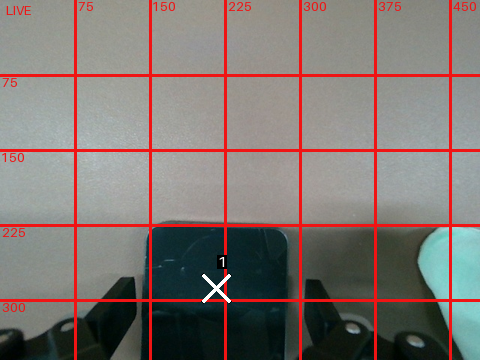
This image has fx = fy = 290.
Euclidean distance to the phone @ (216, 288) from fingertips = 17 mm
